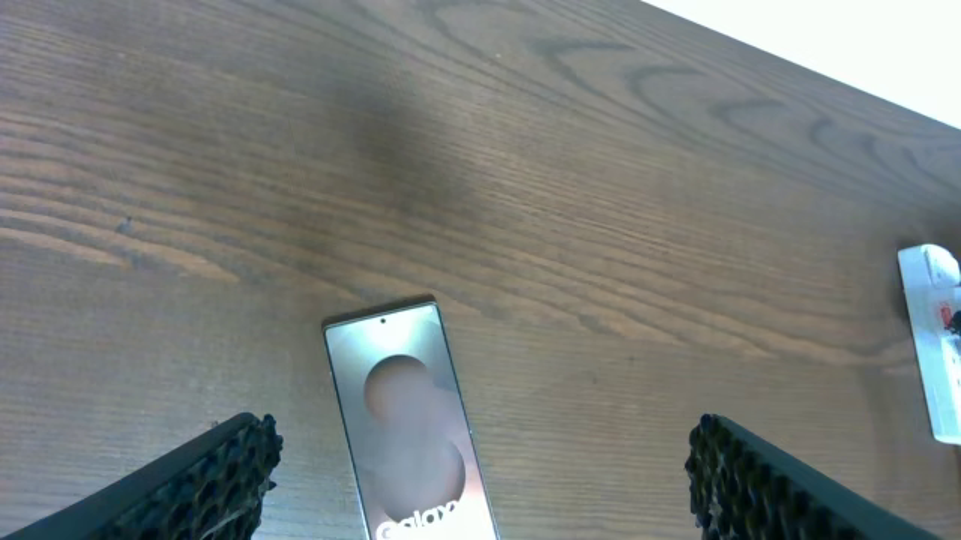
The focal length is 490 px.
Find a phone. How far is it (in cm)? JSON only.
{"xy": [425, 503], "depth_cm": 30.0}
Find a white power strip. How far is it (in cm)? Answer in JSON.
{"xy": [928, 264], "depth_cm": 51.3}
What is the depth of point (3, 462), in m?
0.245
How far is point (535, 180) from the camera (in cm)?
39.7
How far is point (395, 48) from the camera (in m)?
0.382
